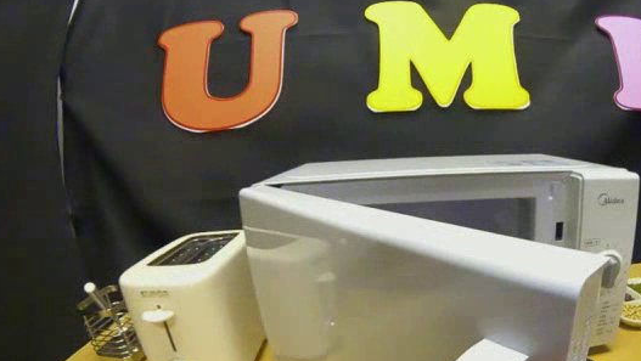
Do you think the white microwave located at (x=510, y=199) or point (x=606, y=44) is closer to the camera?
the white microwave located at (x=510, y=199)

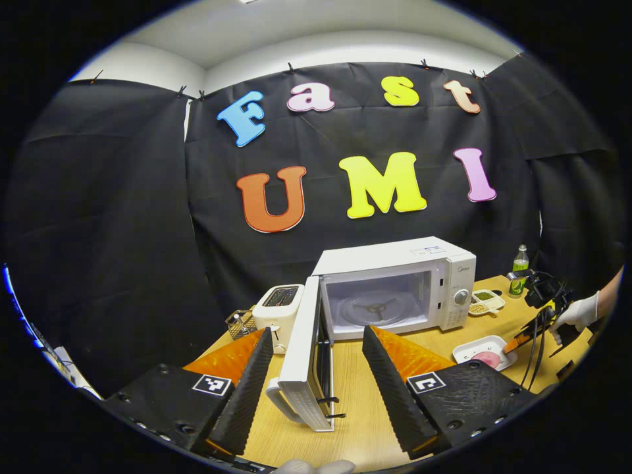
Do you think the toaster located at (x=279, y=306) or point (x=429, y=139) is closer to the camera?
the toaster located at (x=279, y=306)

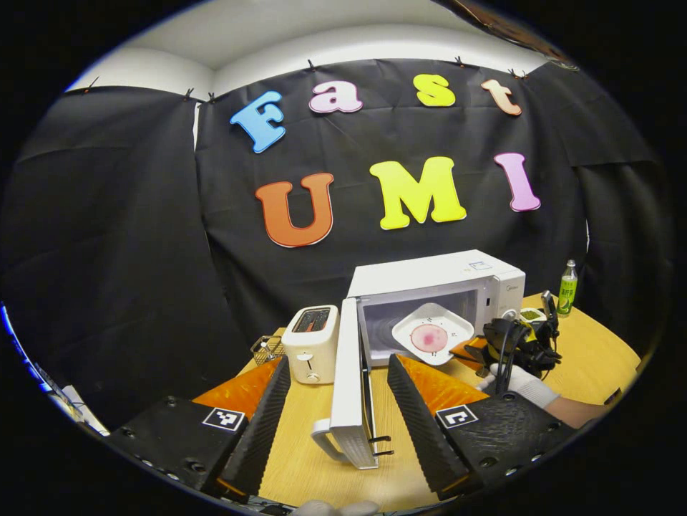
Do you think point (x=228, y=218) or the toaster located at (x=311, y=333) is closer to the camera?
the toaster located at (x=311, y=333)

